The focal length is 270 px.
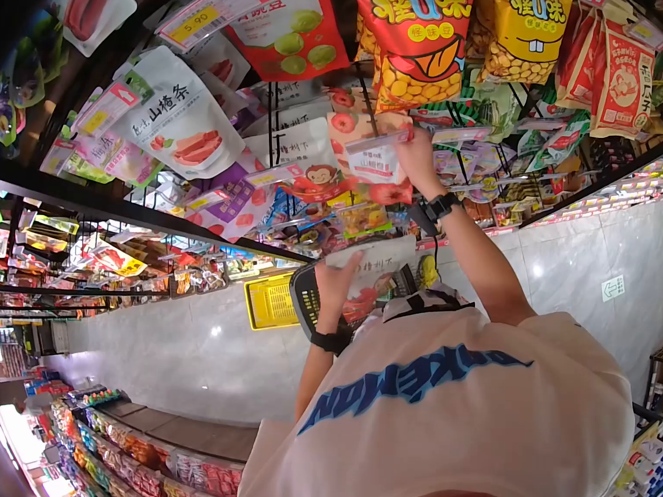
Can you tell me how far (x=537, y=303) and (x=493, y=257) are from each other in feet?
4.634

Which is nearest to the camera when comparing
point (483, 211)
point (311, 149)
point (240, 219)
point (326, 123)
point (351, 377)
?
point (351, 377)

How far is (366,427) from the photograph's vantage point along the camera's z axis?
0.205 metres

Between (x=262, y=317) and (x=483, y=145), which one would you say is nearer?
(x=483, y=145)

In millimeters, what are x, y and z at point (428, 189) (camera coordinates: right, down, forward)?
(167, -104, 434)

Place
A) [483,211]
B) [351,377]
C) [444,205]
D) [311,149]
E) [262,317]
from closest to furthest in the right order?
[351,377] → [444,205] → [311,149] → [483,211] → [262,317]

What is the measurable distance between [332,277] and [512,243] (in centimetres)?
136.8

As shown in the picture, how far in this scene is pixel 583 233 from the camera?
118.8 cm

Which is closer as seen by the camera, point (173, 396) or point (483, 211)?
point (483, 211)

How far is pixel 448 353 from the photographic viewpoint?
0.872 ft

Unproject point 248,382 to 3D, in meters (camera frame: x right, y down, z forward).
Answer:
(-0.629, 0.955, 1.697)

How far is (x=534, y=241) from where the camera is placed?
51.25 inches

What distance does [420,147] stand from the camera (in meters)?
0.420

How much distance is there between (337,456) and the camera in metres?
0.183

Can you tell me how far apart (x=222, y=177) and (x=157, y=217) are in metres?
0.201

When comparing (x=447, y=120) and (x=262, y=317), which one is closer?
(x=447, y=120)

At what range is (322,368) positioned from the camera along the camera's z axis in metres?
0.475

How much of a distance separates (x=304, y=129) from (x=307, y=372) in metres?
0.465

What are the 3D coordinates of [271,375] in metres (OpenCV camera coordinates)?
(-0.432, 0.857, 1.652)

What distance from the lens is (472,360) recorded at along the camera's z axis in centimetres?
23.3

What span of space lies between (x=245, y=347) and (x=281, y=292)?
488mm

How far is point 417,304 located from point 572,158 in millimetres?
747

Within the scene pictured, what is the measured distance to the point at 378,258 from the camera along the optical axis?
1.805 ft
